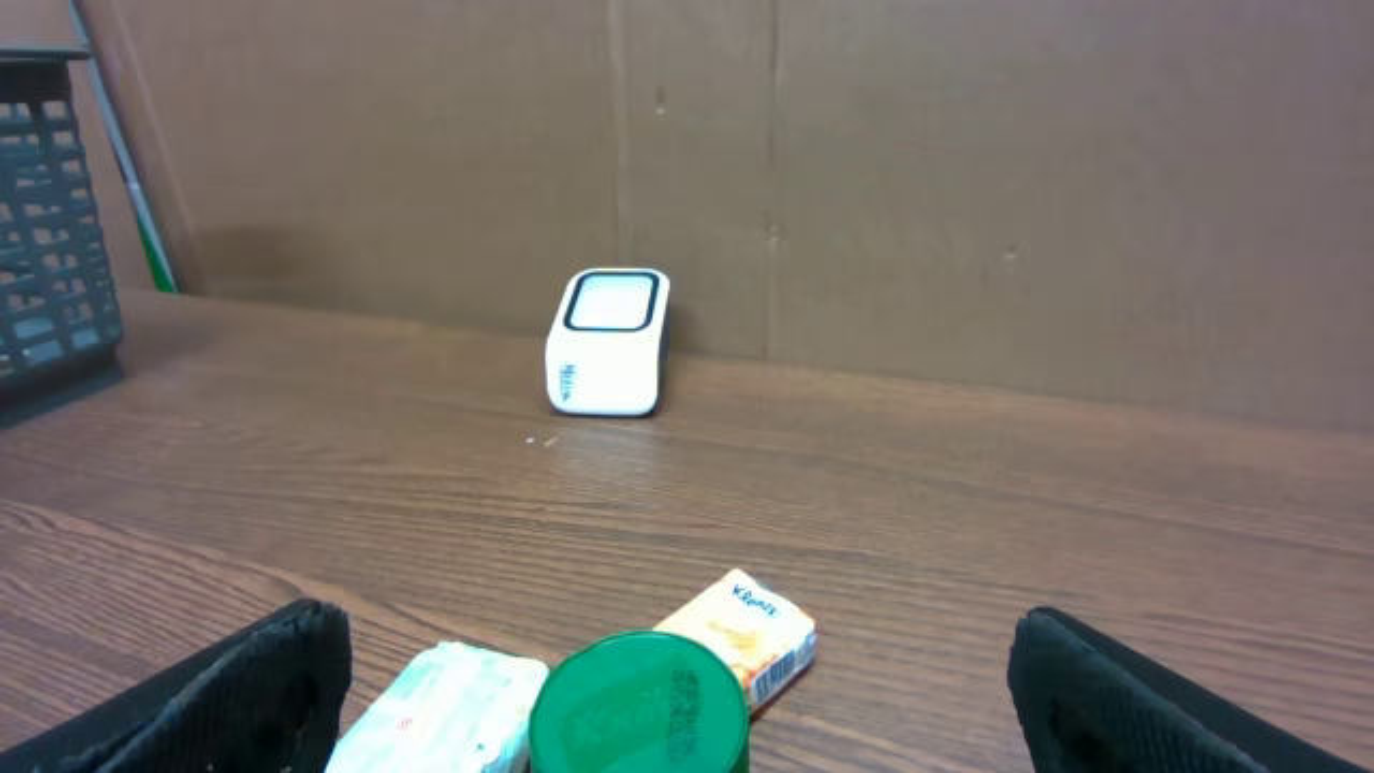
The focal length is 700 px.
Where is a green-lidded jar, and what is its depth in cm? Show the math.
Position in the image: (640, 711)
Edge pixels: (537, 702), (743, 702)
Apparent size = 743 - 537 = 206 px
True size ≈ 6.2 cm
Distance = focal length * true size / apparent size = 700 * 6.2 / 206 = 21.1 cm
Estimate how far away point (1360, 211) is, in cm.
45.3
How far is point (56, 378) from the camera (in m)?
0.59
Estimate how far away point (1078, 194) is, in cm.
50.7
